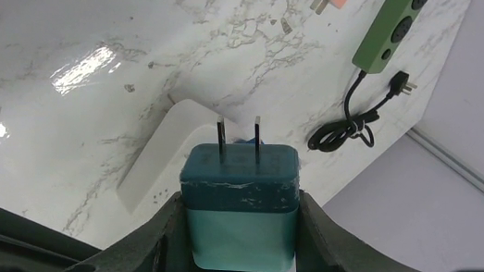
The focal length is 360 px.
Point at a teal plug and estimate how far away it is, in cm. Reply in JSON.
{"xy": [239, 188], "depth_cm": 12.0}
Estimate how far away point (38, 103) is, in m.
0.249
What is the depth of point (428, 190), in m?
0.951
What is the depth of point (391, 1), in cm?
44.3
